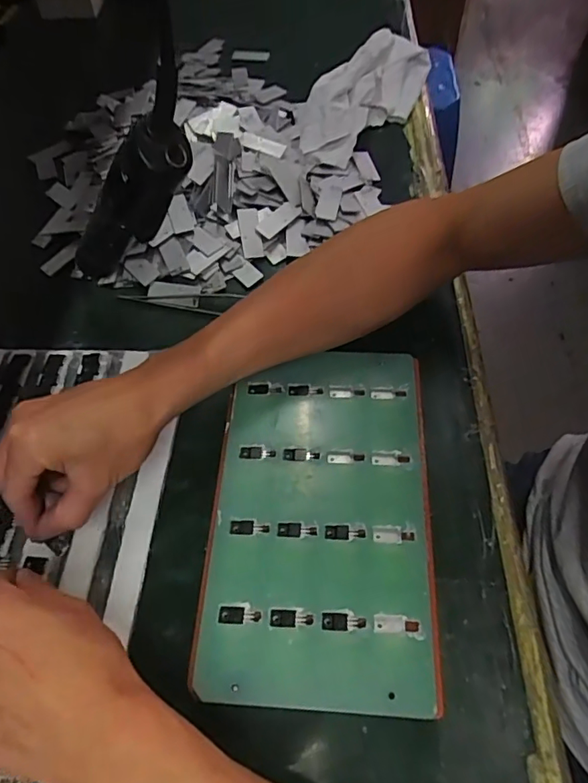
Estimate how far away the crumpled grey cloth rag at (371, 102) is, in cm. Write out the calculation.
Endpoints: (302, 152), (426, 49)
Real size ≈ 18.9 cm
Size in the image = √((426 - 302)² + (152 - 49)²) = 161 px
Focal length ≈ 520 px
Distance = focal length × real size / size in the image = 520 × 18.9 / 161 = 61.0 cm
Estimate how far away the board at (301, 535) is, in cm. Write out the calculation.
Endpoints: (318, 353), (318, 711)
Real size ≈ 25.4 cm
Size in the image = 711 - 353 = 358 px
Distance = focal length × real size / size in the image = 520 × 25.4 / 358 = 36.9 cm
